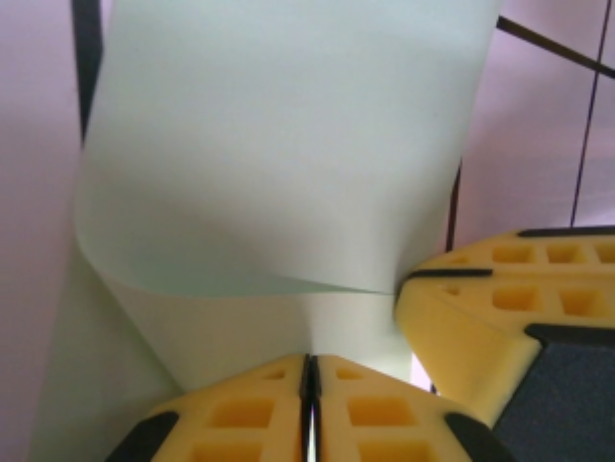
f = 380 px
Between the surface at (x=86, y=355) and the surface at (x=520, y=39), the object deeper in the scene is the surface at (x=520, y=39).
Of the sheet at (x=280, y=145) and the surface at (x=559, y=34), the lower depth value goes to the sheet at (x=280, y=145).
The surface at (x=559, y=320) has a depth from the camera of 7.9cm.
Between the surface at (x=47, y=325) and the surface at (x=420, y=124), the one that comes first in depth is the surface at (x=47, y=325).
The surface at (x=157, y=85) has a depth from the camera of 6.4cm.
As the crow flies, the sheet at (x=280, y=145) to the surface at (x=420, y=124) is 4.6cm.
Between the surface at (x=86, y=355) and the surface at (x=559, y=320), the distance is 9.2cm.
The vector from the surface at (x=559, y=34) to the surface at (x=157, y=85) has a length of 15.2cm.
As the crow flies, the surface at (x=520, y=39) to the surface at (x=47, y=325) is 15.4cm.
